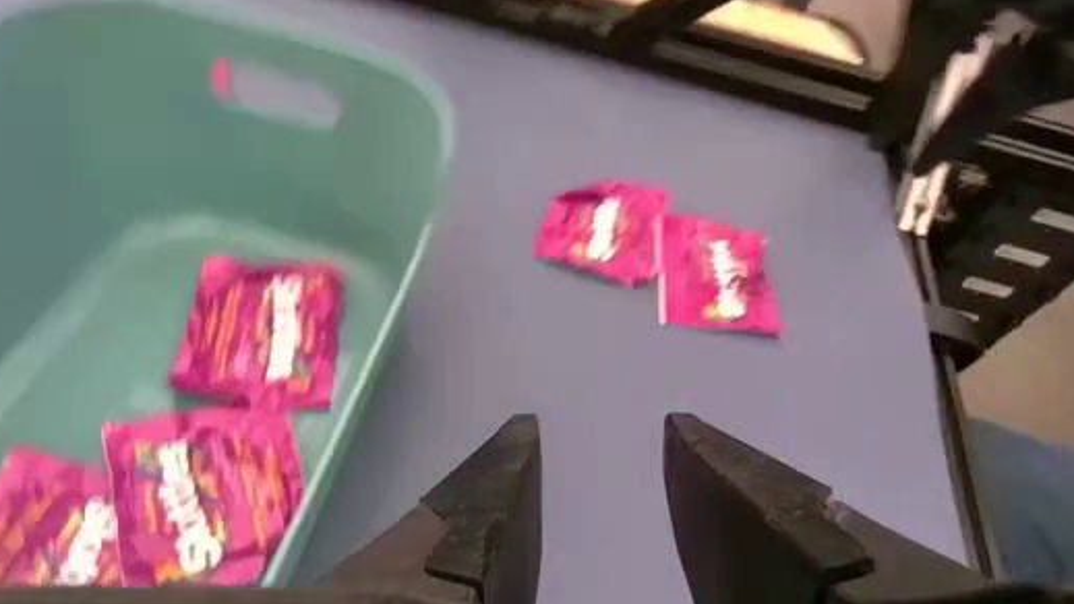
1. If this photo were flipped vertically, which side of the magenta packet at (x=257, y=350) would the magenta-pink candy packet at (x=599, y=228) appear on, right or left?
right
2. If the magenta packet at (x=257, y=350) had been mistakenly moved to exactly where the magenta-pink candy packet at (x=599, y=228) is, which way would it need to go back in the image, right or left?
left
